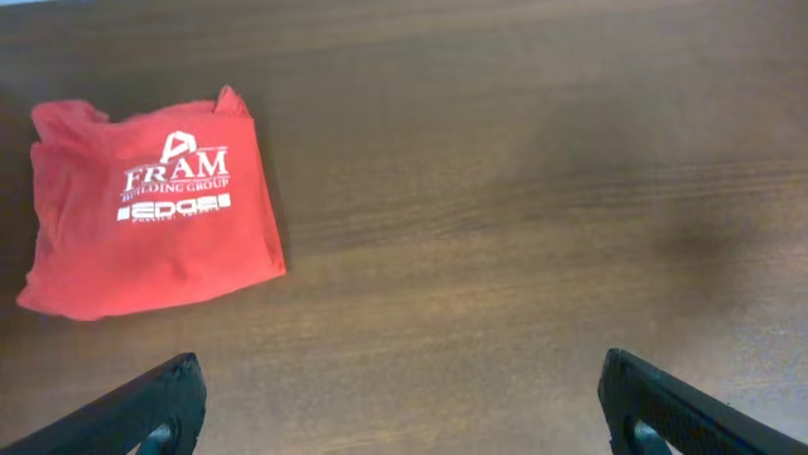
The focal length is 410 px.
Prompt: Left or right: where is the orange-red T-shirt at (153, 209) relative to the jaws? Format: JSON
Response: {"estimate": "left"}

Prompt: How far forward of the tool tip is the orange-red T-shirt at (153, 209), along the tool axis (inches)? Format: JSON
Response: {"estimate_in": 10.4}

